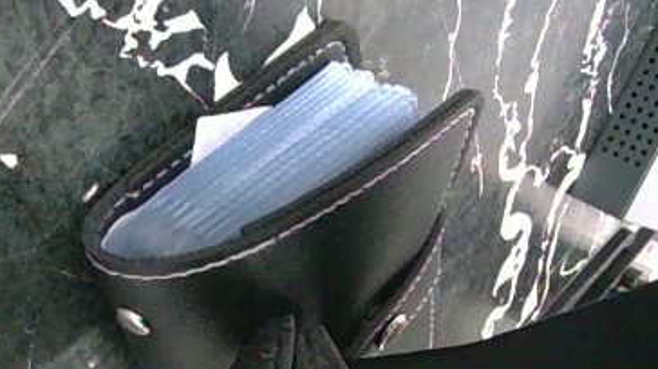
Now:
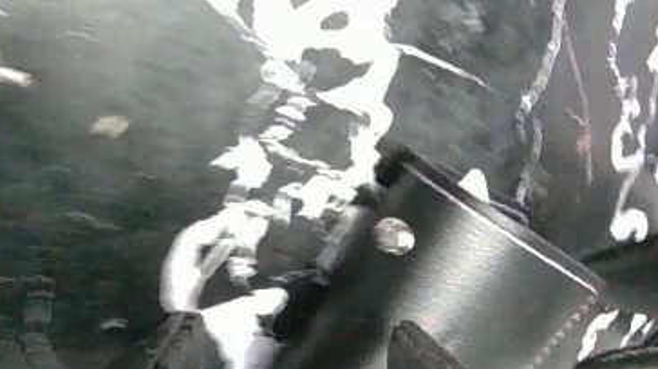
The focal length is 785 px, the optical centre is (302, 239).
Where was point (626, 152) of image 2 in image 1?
[510, 165]
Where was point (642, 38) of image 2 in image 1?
[520, 69]
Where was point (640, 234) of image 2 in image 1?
[526, 234]
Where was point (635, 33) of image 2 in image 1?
[513, 65]
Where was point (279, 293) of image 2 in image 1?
hidden
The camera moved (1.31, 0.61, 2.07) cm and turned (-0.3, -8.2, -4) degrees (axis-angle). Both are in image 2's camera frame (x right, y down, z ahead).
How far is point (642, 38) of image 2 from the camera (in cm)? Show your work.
Match in image 1: (520, 69)
Lens distortion: small
Corrected for the turn = (520, 69) rotated by (0.3, 8.2, 4) degrees = (660, 76)
Shift in y = 76 - 38 = 38 px
Pixels from centre = 76 - 239 = -163 px
Depth = (focal length × move down - pixels from centre × move ahead) / shift = (785 × 0.61 - (-163) × 2.07) / 38 = (478.85 - (-337.41)) / 38 = 816.26 / 38 = 21.5 cm
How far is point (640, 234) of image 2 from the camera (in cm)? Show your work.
Match in image 1: (526, 234)
Lens distortion: small
Corrected for the turn = (526, 234) rotated by (0.3, 8.2, 4) degrees = (653, 250)
Shift in y = 250 - 234 = 16 px
Pixels from centre = 250 - 239 = 11 px
Depth = (focal length × move down - pixels from centre × move ahead) / shift = (785 × 0.61 - 11 × 2.07) / 16 = (478.85 - 22.77) / 16 = 456.08 / 16 = 28.5 cm
